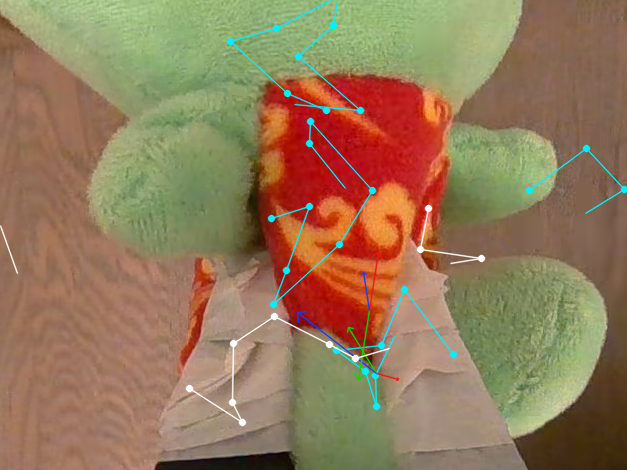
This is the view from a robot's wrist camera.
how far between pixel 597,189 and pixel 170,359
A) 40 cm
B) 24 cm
A
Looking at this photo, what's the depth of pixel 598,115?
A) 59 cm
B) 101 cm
A
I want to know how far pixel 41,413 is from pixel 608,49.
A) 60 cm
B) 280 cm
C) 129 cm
A
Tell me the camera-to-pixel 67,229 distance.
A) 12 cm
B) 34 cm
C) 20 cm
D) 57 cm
D
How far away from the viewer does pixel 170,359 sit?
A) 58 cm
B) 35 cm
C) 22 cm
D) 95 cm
A
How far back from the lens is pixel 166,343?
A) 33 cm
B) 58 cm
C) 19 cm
B
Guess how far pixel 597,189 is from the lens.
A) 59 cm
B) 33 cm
A
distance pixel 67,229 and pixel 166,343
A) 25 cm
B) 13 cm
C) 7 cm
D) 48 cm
B
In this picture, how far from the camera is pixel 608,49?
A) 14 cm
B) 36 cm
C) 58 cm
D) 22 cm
C
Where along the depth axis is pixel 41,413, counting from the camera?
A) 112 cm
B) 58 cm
B
